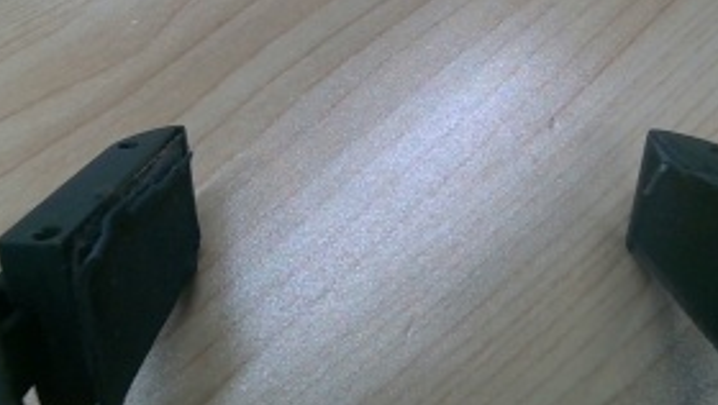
Euclidean pixel column 447, row 367–pixel column 160, row 85 (inches) ... 3.2
pixel column 160, row 85 z-depth (inches) ... 4.6
depth at pixel column 193, row 57 (inches) ... 4.7
dist pixel column 193, row 57 to pixel column 467, row 272 (inches) ... 2.9
true distance pixel column 665, row 49 to pixel column 55, row 6 (inches) ... 5.4
pixel column 665, row 49 distance from viewpoint (inches) ... 4.7
